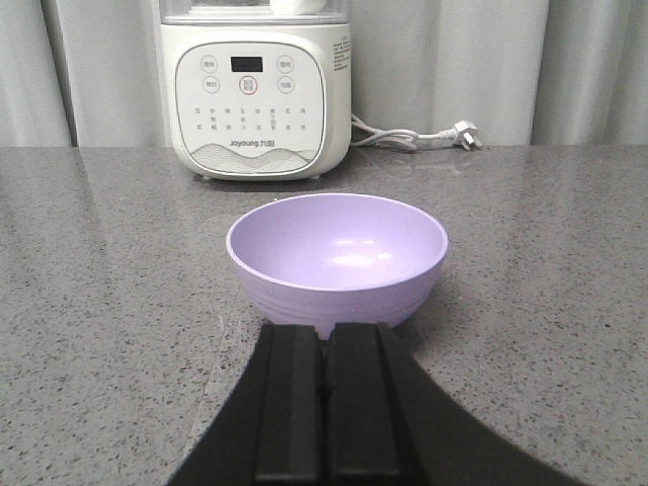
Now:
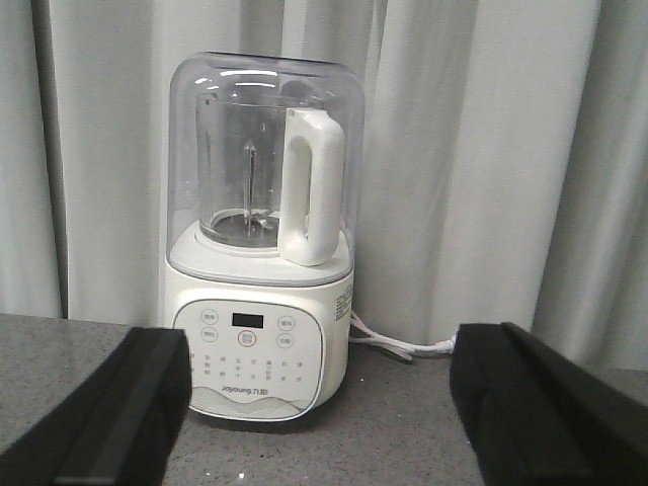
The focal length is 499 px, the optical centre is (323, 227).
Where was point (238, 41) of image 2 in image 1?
out of view
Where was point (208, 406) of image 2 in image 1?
[219, 164]
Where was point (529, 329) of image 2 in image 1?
[531, 111]
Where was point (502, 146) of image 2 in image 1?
out of view
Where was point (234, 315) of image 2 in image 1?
[233, 59]
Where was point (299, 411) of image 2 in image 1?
[306, 162]
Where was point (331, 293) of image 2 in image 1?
[327, 36]
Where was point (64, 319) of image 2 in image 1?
[74, 147]
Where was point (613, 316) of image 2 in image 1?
[616, 96]
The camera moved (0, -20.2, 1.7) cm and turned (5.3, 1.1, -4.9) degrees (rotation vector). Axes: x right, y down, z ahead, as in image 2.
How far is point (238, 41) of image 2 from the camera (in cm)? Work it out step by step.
Same point in image 1: out of view, so can't triangulate
Depth ≈ 57.1 cm
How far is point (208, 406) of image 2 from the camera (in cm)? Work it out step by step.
Same point in image 1: (219, 164)
Lens distortion: small
With the camera's turn undone = (219, 164) rotated by (-5.3, -1.1, 4.9) degrees = (214, 201)
Shift in y = 201 - 406 = -205 px
Pixels from centre = 201 - 227 = -26 px
Depth = (focal length * move down - pixels from centre * move ahead) / shift = (499 * (-20.2) - (-26) * 1.7) / (-205) = (-10079.8 - (-44.2)) / (-205) = -10035.6 / (-205) = 49.0 cm
